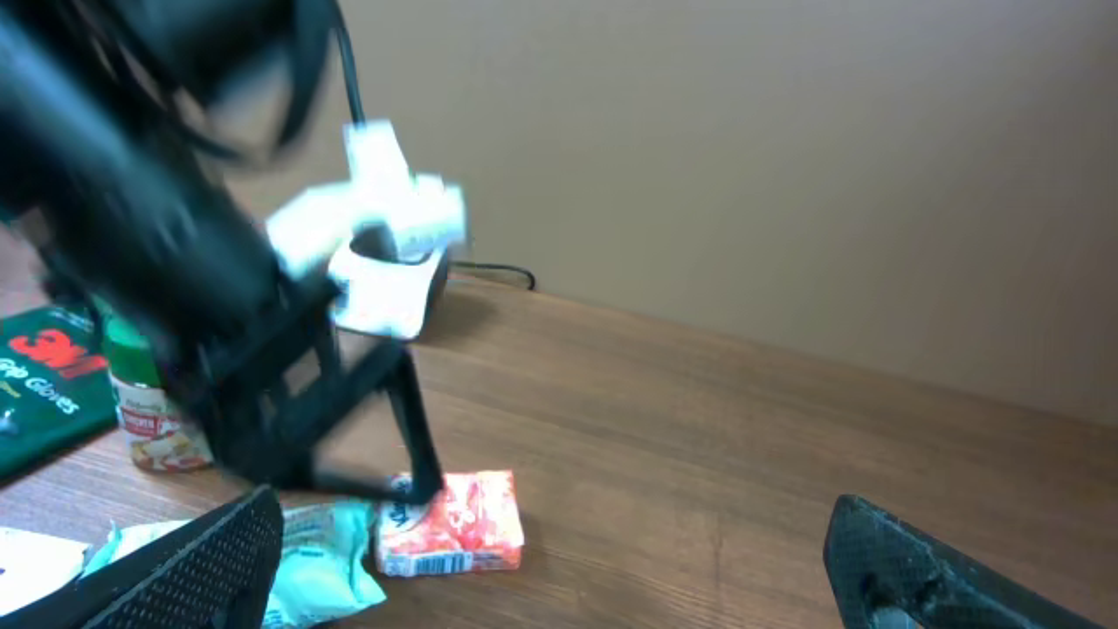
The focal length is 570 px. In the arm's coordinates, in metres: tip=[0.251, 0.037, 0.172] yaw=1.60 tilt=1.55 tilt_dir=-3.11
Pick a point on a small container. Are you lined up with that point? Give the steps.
Small container: pixel (158, 420)
Going straight down, the gripper lands: below the picture
Offset right in the picture ~ -0.192 m
Offset up in the picture ~ 0.175 m
Picture right, in the arm's axes = (cos(yaw), sin(yaw)) = (cos(1.60), sin(1.60)) = (-0.029, 1.000)
Picture up, in the arm's axes = (-sin(yaw), cos(yaw)) = (-1.000, -0.029)
Move = offset right * picture right + offset up * picture up = -0.192 * (-0.029, 1.000) + 0.175 * (-1.000, -0.029) = (-0.169, -0.197) m
Target = tip + move = (0.251, 0.037) + (-0.169, -0.197) = (0.082, -0.160) m
Distance to move = sqrt((-0.169)**2 + (-0.197)**2) = 0.260 m
Lined up (within 0.02 m)? 0.260 >= 0.02, so no
